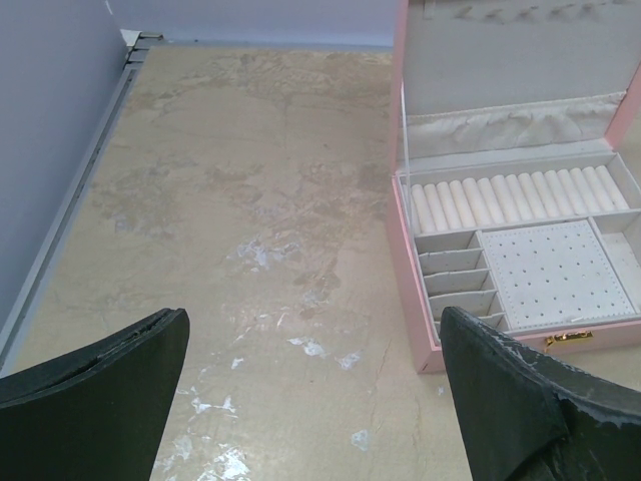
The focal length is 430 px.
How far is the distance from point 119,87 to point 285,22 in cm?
26.1

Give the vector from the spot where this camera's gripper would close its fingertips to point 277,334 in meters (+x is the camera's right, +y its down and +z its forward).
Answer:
(-0.039, 0.065, 0.273)

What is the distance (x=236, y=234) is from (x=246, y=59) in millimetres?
298

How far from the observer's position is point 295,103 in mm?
579

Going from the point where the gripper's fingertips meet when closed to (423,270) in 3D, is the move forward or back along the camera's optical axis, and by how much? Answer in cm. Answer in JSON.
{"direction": "forward", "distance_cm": 23.0}

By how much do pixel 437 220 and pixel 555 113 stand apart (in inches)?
5.92

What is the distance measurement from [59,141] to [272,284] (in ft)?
1.12

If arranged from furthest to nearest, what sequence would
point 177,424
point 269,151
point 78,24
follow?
point 78,24, point 269,151, point 177,424

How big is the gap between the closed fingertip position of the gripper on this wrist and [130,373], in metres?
0.06

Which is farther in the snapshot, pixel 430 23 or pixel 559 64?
pixel 559 64

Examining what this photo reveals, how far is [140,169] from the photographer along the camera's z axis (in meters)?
0.53

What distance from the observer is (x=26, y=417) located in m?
0.07

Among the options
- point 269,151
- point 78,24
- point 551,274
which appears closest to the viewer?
point 551,274

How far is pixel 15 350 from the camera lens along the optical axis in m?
0.43

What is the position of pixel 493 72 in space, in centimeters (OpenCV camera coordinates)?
(14.7, -14.3, 36.1)

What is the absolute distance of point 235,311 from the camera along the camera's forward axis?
43.5 centimetres

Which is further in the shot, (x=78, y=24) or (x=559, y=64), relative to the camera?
(x=78, y=24)

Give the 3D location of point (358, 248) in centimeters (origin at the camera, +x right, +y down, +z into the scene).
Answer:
(4.1, 0.8, 46.4)

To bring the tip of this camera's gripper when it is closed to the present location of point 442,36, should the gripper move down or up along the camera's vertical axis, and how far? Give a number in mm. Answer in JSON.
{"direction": "up", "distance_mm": 186}

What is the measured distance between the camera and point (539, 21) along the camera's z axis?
33.1cm

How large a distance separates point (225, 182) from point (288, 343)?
212mm

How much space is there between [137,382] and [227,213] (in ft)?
1.29

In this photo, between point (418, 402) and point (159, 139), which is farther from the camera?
point (159, 139)

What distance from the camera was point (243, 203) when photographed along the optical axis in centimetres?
50.0

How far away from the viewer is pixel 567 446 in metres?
0.07

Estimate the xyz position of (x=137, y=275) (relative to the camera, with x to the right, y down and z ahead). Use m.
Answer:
(-0.193, 0.037, 0.460)

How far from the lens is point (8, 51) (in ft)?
1.55
